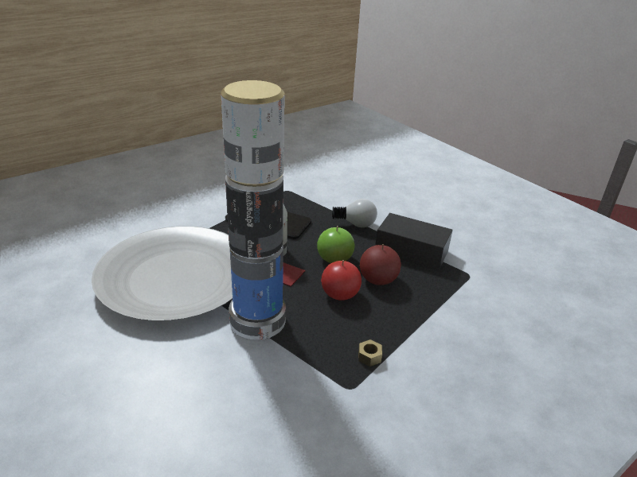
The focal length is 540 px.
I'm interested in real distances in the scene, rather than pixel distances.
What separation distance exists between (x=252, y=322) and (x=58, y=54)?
75.6 cm

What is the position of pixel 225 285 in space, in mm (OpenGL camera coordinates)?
(-153, -77, -894)

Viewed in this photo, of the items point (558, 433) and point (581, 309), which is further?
point (581, 309)

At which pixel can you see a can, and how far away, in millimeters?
[253, 132], 624 millimeters

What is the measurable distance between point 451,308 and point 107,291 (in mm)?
550

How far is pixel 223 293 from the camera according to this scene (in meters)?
0.868

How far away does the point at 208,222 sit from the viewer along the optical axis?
106.6 cm

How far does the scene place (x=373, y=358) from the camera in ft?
2.503

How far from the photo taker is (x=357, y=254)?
99.8cm

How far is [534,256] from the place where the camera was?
1020mm

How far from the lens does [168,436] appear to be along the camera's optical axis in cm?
66.2

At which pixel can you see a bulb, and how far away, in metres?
[357, 213], 1.042 metres

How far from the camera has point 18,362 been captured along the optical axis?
74.9 cm

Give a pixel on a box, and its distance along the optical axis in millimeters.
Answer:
[415,240], 958 millimeters

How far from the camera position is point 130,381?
730 mm

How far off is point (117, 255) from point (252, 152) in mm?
420

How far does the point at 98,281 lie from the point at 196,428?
324 millimetres

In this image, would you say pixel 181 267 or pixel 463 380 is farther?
pixel 181 267

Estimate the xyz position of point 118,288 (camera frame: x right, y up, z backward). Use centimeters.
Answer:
(-32.2, -8.0, -87.4)

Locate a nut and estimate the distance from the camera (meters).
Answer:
(369, 357), 0.761 meters

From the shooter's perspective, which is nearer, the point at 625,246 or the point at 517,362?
the point at 517,362
